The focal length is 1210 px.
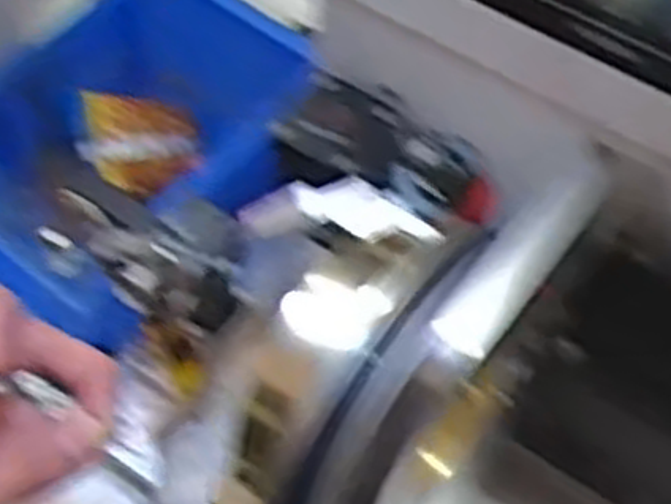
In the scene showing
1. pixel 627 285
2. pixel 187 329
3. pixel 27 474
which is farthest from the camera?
pixel 187 329

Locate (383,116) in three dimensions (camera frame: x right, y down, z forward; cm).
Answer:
(2.0, -5.7, 51.3)

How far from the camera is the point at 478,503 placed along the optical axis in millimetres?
506

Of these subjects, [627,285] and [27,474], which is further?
[627,285]

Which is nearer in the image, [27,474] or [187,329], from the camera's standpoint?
[27,474]

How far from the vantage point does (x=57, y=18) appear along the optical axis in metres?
0.626

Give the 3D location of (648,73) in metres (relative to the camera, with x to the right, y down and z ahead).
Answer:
(0.090, -0.051, 0.358)

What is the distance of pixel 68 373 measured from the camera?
39.8cm

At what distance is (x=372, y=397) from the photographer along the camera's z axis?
1.098 feet

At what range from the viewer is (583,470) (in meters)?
0.474

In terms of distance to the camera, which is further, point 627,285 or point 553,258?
point 627,285

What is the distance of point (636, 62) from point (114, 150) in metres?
0.300

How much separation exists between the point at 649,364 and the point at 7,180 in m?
0.321

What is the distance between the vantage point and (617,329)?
432mm

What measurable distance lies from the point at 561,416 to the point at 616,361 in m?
0.035

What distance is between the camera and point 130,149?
588 millimetres

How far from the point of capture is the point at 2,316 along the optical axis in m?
0.389

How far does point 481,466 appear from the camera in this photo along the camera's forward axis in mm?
501

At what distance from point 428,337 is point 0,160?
1.044ft

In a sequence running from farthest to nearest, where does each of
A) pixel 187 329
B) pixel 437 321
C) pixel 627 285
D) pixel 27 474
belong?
pixel 187 329
pixel 627 285
pixel 27 474
pixel 437 321

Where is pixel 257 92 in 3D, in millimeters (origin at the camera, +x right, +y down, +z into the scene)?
(-39, -79, 605)

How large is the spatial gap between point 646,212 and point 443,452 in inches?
4.44
